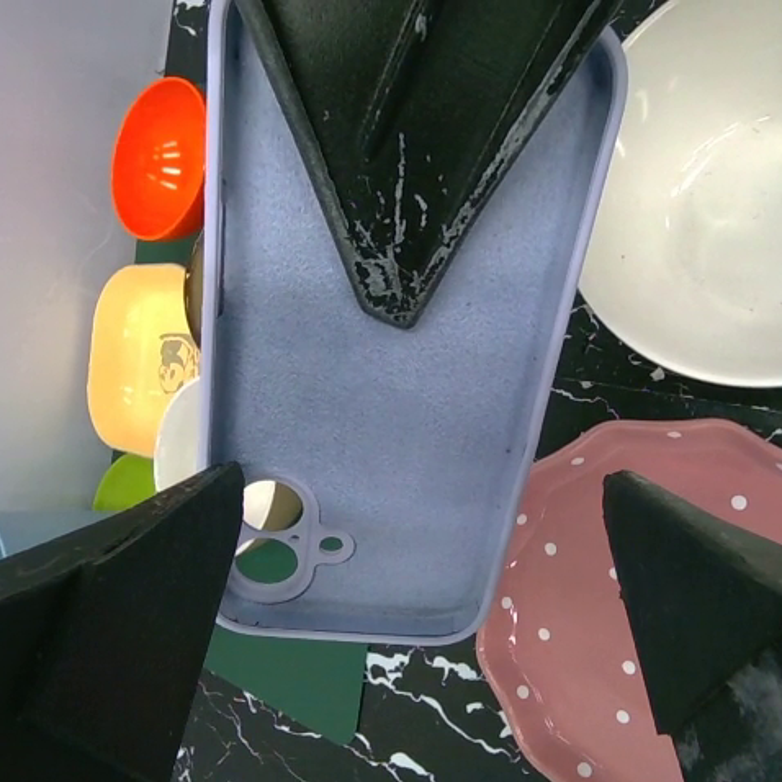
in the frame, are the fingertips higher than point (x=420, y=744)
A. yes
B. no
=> A
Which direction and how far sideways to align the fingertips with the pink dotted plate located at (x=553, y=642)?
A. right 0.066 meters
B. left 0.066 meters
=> A
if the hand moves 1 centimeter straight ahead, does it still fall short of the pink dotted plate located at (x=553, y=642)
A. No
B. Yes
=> B
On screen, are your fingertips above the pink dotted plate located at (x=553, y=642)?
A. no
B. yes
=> B
